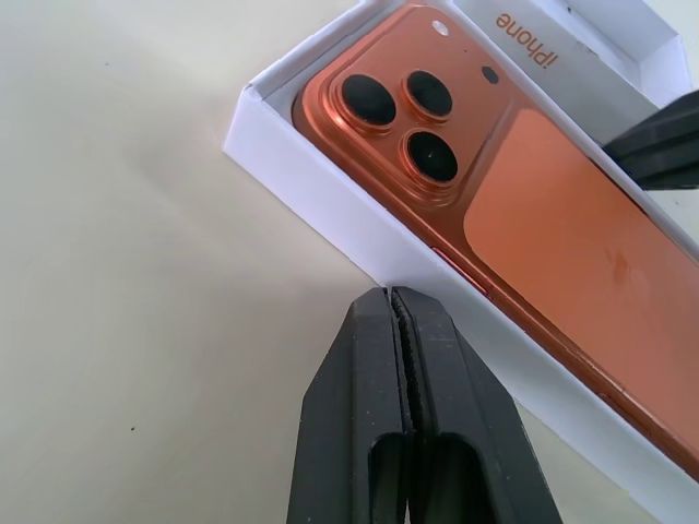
(1) Let me know whether the white box at (328,206) is farther from the camera than 5 cm. (Y/N)
Solution: Y.
(2) In this photo, does the spot at (64,341) lie less than 18 cm from the point the shot was taken from? (Y/N)
Solution: Y.
(3) Not the pixel distance, the real one: how far is the white box at (328,206) from the spot at (142,418)?
Solution: 5.5 cm.
